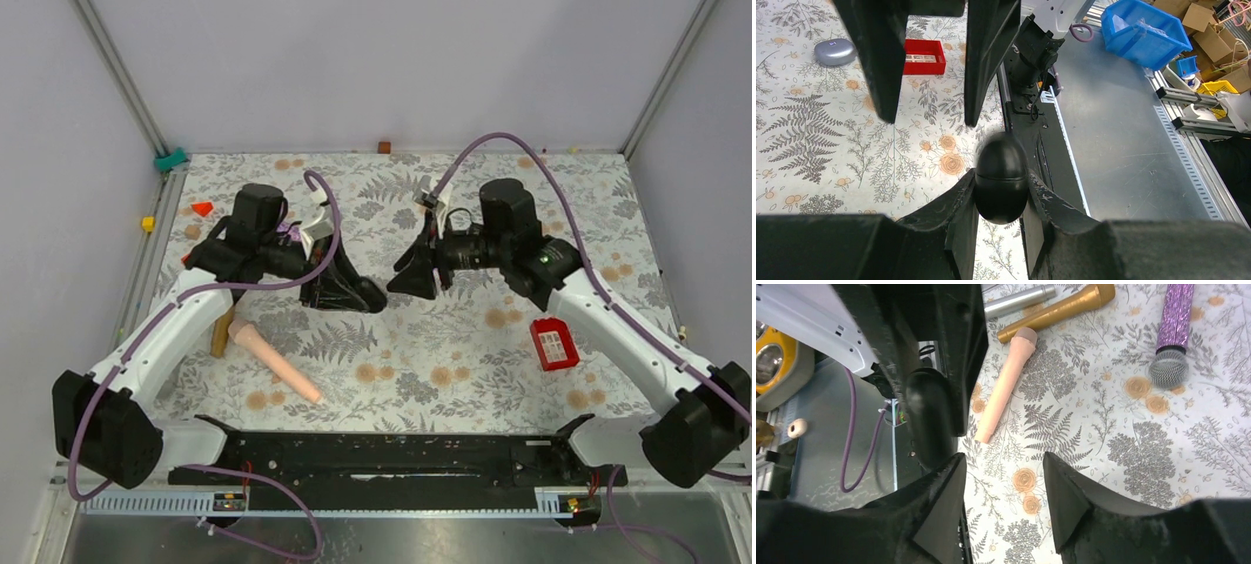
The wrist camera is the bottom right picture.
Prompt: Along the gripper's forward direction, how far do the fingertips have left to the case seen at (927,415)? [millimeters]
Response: 16

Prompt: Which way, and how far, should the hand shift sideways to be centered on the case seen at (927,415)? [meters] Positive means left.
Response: 0.044

